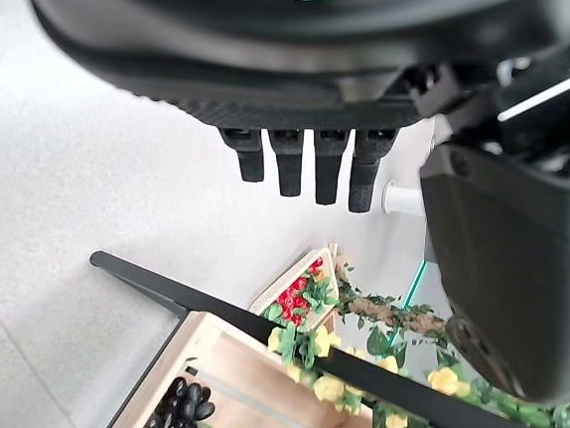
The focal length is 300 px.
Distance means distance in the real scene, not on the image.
Going straight from point (294, 262) to point (160, 425) covers 902 mm.
The actual distance between point (294, 225) and point (276, 342) is close to 848 mm.
Of point (6, 320) and point (160, 425), the more distant from the viewpoint is point (6, 320).
Point (294, 262) lies at roughly 1212 mm from the camera.
Point (294, 225) lies at roughly 1174 mm from the camera.
The depth of point (38, 257) is 554 mm.
Of the two, point (188, 250) and point (276, 342), the farther is point (188, 250).
